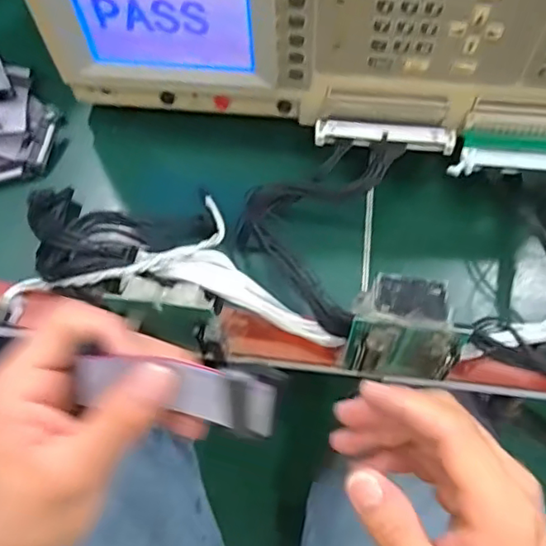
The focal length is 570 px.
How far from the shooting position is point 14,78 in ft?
1.555

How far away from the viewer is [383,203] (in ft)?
1.443

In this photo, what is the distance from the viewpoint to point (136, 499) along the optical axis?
0.417 metres

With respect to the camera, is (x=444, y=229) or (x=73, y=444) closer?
(x=73, y=444)

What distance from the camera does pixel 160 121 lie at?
48.9 centimetres

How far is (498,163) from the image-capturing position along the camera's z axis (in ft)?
1.327

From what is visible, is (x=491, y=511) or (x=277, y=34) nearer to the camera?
(x=491, y=511)

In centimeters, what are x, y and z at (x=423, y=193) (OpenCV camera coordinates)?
(11.9, -6.3, 44.7)

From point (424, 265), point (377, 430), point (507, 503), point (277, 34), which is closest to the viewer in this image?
point (507, 503)

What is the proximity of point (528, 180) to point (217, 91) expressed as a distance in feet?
0.784

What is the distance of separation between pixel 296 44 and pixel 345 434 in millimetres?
254

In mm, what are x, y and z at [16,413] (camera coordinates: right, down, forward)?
(-111, 61, 254)

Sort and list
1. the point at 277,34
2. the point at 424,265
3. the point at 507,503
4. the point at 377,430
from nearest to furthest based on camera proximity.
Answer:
the point at 507,503
the point at 377,430
the point at 277,34
the point at 424,265

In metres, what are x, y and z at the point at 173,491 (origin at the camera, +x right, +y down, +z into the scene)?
(-0.076, 0.168, 0.447)

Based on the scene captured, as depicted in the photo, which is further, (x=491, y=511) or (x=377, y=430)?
(x=377, y=430)

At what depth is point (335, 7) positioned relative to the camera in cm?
35.1

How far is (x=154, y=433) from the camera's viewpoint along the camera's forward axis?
1.441ft

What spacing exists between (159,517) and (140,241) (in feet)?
0.661

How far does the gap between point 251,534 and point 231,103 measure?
2.715ft

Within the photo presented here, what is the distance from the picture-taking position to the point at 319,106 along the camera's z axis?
1.404ft

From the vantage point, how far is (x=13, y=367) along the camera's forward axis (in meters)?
0.261

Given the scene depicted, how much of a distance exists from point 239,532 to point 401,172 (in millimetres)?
814

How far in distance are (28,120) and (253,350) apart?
25.7 cm
